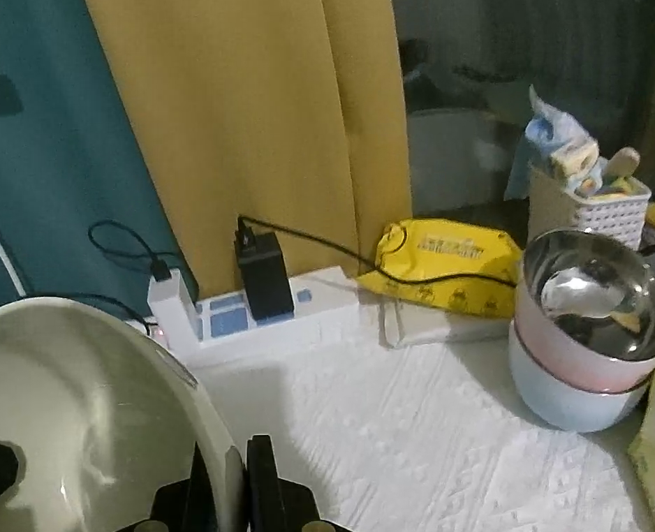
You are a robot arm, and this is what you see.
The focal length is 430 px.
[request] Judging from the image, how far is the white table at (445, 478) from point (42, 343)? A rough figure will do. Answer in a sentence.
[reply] My estimate is 25cm.
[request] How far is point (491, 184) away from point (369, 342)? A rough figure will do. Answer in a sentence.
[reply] It comes to 45cm.
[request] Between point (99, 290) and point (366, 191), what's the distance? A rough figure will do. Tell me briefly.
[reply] 29cm or so.
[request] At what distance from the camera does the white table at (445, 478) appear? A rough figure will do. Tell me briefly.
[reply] Maybe 25cm.
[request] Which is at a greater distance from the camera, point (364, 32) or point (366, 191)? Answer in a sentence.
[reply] I think point (366, 191).
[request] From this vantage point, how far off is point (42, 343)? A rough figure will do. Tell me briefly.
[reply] Approximately 12cm.
